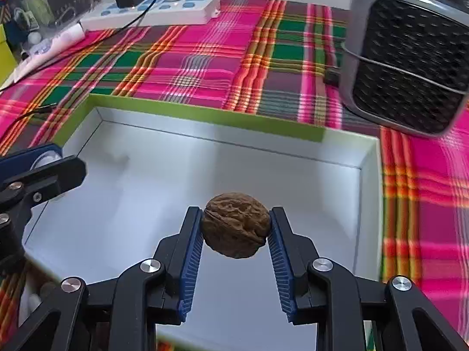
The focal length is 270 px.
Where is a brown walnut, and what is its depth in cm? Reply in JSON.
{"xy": [236, 231], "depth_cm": 10.4}
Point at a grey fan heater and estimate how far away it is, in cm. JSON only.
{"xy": [412, 53], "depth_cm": 14.7}
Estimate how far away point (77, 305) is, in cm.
5.6
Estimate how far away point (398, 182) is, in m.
0.17
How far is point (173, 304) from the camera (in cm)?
6.7
